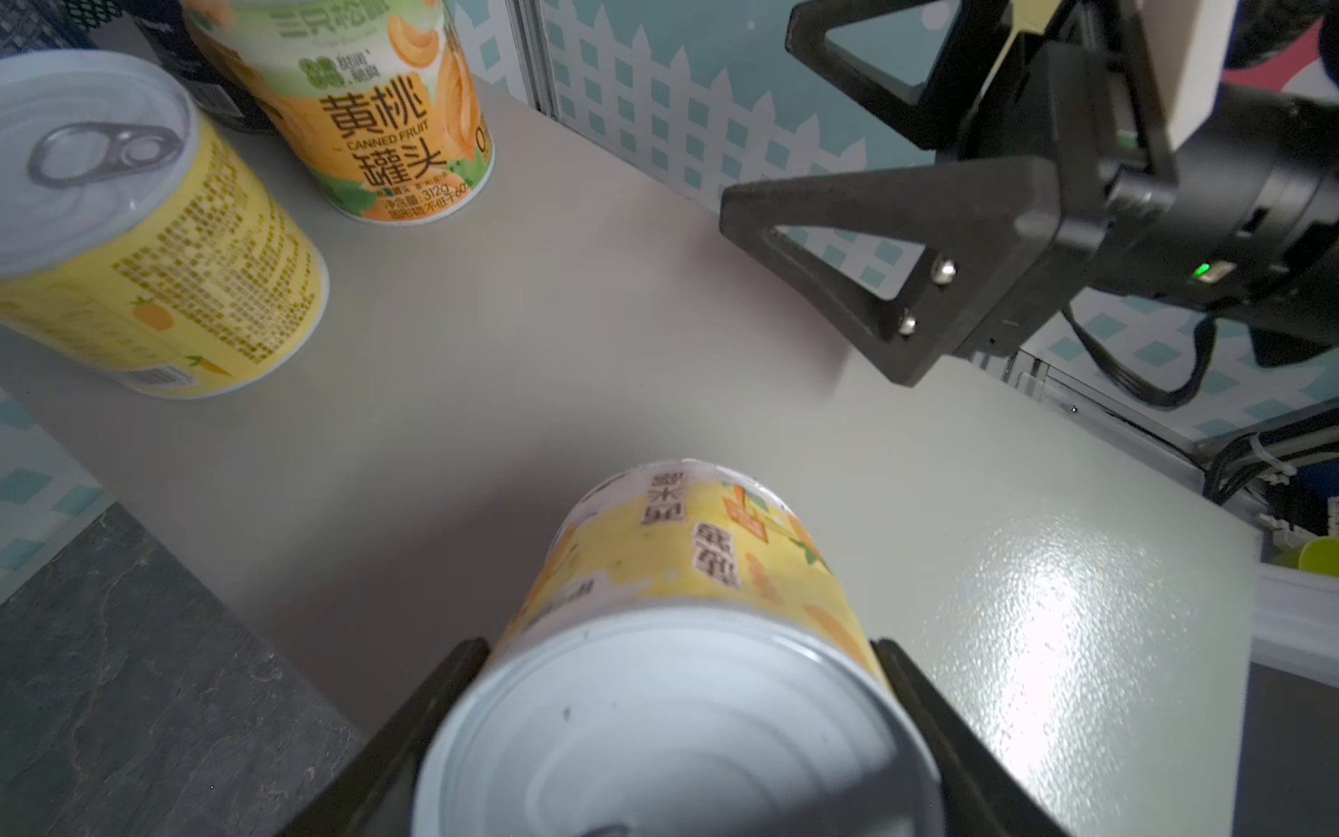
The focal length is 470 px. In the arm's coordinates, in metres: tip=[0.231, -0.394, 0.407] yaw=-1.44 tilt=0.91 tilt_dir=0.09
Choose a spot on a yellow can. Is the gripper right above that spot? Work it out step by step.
Yellow can: at (164, 274)
Spot straight below the gripper: (664, 663)
Offset right in the image ≈ -0.137 m
Offset up in the image ≈ 0.090 m
Image right, in the arm's axes = (cos(yaw), sin(yaw)) = (cos(-1.44), sin(-1.44)) = (0.130, -0.991)
Image up, in the arm's axes = (-sin(yaw), cos(yaw)) = (0.991, 0.130)
Move = offset right × image right + offset up × image up = -0.137 × (0.130, -0.991) + 0.090 × (0.991, 0.130) = (0.071, 0.147) m
Goal = tip + move = (0.231, -0.394) + (0.071, 0.147) = (0.302, -0.247) m
Length of the move = √(0.071² + 0.147²) = 0.163 m
Lined up (within 0.02 m)? 0.163 ≥ 0.02, so no
